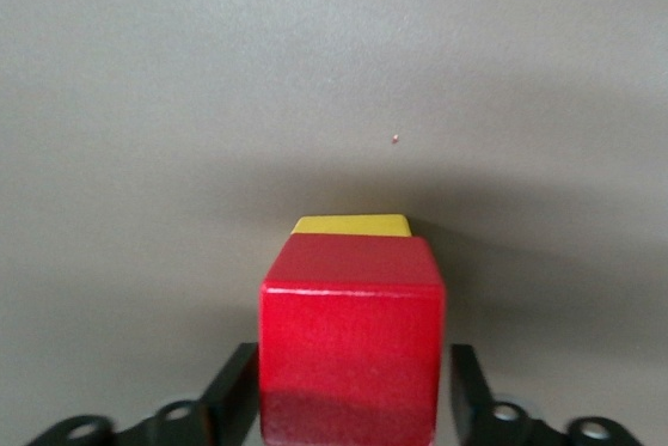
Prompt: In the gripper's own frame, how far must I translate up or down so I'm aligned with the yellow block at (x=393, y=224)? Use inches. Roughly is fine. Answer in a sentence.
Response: Move 2 in up.

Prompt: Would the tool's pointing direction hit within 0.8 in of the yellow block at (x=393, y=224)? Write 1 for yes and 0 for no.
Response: 0

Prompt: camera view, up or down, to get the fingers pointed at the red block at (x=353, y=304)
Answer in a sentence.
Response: Camera frame says up.

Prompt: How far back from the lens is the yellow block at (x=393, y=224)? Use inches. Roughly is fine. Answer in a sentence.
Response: The depth is 8 in.

